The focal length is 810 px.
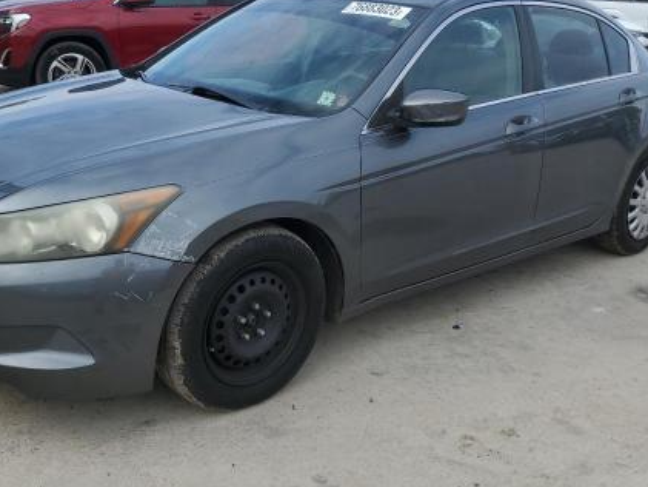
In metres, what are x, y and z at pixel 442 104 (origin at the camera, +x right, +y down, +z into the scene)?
(0.48, -0.57, 3.31)

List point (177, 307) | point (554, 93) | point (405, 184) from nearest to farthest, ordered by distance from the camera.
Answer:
1. point (177, 307)
2. point (405, 184)
3. point (554, 93)

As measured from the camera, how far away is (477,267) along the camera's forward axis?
4.01 m

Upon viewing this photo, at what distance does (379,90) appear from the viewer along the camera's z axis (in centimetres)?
341

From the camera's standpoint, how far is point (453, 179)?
12.0 ft

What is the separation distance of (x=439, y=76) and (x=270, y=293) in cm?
133

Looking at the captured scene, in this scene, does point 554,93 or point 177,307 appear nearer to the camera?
point 177,307

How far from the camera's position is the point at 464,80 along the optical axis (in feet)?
12.5

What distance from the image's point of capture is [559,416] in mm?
3276

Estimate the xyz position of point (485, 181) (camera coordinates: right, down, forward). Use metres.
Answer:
(0.76, -0.29, 3.82)

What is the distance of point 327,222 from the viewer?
3.18 meters

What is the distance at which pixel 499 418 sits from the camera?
3.23m

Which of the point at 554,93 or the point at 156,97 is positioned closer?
the point at 156,97

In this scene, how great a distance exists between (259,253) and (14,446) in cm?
110

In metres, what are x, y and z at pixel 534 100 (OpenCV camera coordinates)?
(1.06, -0.72, 4.09)

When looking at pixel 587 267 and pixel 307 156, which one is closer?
pixel 307 156

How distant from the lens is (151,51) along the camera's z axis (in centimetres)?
940

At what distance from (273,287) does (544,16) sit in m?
2.28

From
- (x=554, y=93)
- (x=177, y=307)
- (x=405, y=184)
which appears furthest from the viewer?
(x=554, y=93)

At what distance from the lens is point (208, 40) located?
4168 millimetres

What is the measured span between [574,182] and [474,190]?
89 centimetres

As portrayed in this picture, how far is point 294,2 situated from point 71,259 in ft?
6.98

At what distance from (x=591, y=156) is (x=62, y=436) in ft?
10.1
